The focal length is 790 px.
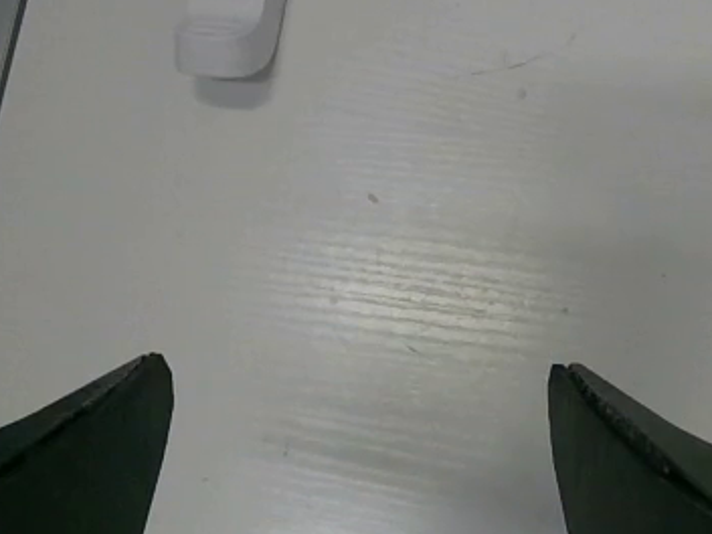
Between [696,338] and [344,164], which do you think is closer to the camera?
[696,338]

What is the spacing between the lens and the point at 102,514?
0.116m

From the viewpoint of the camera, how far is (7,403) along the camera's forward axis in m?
0.289

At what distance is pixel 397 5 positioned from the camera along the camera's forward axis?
0.967 ft

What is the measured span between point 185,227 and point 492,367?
121 mm

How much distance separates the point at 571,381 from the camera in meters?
0.132

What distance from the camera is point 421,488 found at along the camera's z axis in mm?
262

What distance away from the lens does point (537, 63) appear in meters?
0.282

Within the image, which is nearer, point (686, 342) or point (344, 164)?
point (686, 342)

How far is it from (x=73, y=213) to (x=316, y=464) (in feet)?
0.426

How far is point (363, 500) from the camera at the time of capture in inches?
10.39

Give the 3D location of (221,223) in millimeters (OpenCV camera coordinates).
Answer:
(-49, -16, 290)

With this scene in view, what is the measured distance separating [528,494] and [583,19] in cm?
16.8

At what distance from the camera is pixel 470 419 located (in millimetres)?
263

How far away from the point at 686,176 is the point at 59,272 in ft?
0.743

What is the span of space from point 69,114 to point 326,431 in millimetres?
156

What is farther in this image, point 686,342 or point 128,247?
point 128,247

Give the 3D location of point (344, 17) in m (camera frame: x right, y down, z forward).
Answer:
(-0.004, -0.093, 0.297)

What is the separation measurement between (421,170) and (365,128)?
0.086 ft

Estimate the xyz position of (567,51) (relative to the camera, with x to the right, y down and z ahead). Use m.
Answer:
(0.076, -0.077, 0.281)

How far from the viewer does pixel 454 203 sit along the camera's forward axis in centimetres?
27.8
